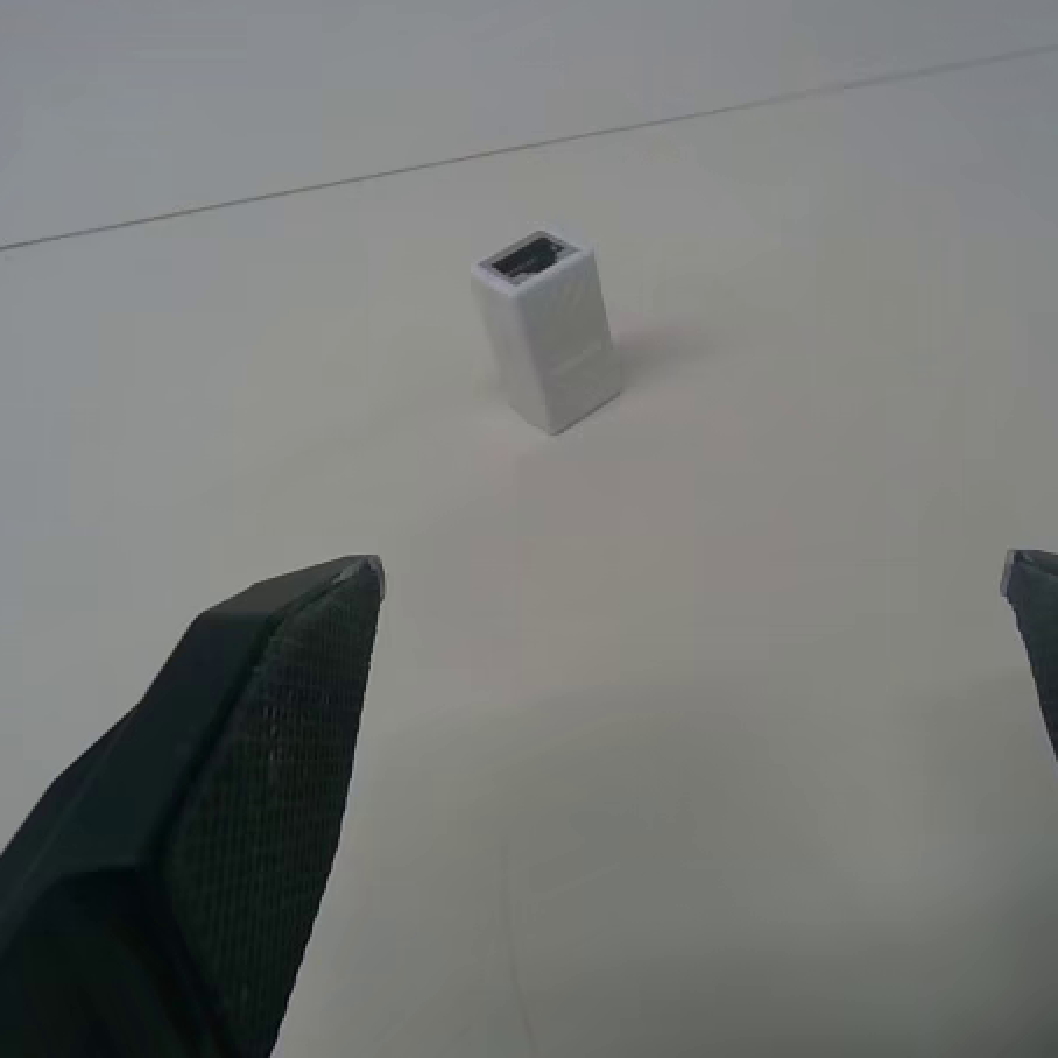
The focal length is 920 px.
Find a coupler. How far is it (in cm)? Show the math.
Position in the image: (546, 327)
Opposite edges: (525, 239), (575, 426)
Size in pixels = √((575 − 525)² + (426 − 239)²) = 194 px
True size ≈ 4.0 cm
Depth = focal length × true size / size in pixels = 920 × 4.0 / 194 = 19.0 cm
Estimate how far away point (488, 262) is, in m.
0.182
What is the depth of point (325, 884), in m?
0.082
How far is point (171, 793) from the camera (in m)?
0.059
